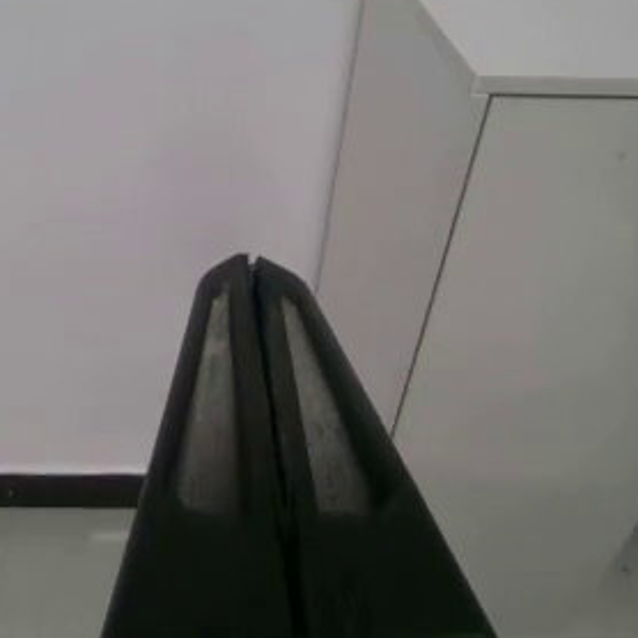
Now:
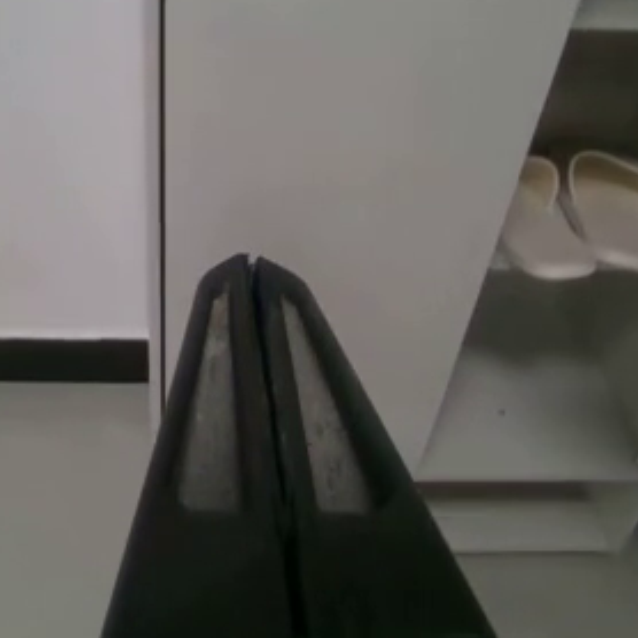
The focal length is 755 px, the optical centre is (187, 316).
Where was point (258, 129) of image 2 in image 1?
[490, 426]
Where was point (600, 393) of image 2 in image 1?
out of view
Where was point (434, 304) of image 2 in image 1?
[606, 528]
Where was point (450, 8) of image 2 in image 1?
out of view
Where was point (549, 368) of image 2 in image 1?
out of view
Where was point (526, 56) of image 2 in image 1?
out of view
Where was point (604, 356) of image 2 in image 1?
out of view
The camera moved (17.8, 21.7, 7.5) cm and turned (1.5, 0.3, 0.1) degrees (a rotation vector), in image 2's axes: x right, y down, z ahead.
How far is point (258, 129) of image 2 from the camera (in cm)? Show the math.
In image 1: (490, 426)
Lens distortion: small
Without the rotation = (490, 426) rotated by (-1.5, -0.3, -0.1) degrees = (487, 445)
Disparity in y = 445 − 129 = 316 px
Pixels from centre = 445 − 316 = 129 px
Depth = (focal length × move down − pixels from centre × move ahead) ÷ disparity = (755 × 21.7 − 129 × 7.5) ÷ 316 = (16383.5 − 967.5) ÷ 316 = 15416 ÷ 316 = 48.8 cm
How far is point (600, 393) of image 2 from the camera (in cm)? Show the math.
In image 1: out of view, so can't triangulate
Estimated depth ≈ 81.8 cm
